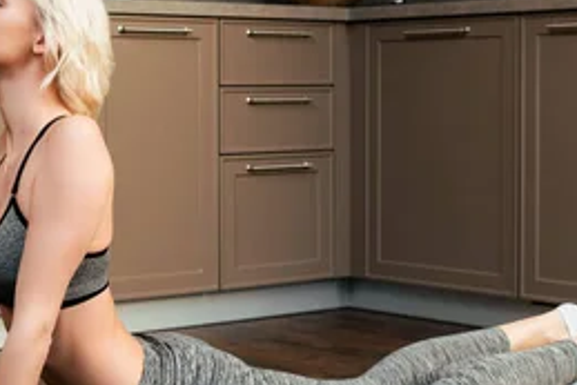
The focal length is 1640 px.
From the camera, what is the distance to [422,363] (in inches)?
116

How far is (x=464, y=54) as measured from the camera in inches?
187

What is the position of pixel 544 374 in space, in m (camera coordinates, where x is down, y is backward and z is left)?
(0.32, -2.92, -0.45)

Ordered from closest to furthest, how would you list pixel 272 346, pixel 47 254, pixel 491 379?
pixel 47 254 < pixel 491 379 < pixel 272 346

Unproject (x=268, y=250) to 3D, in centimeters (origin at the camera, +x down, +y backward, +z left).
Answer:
(18, -499, 6)

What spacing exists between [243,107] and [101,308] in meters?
2.42

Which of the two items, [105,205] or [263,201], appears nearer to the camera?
[105,205]

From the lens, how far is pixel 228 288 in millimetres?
4891

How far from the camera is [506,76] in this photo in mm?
4631

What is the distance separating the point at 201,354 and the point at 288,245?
2434mm

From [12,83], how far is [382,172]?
266 centimetres

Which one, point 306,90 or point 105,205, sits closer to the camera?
point 105,205

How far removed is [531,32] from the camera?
14.9 ft

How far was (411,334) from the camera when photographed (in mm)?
4681

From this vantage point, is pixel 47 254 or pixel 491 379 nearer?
pixel 47 254

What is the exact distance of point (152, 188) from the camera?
4697mm

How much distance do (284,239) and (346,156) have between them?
0.35 meters

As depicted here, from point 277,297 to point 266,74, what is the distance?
70 cm

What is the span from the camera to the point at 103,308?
8.30 feet

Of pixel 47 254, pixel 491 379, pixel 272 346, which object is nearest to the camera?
pixel 47 254

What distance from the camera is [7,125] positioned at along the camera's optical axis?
2581 mm

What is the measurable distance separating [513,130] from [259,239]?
0.85m

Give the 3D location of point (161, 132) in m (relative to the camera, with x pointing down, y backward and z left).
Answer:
(-0.17, -4.70, 0.37)
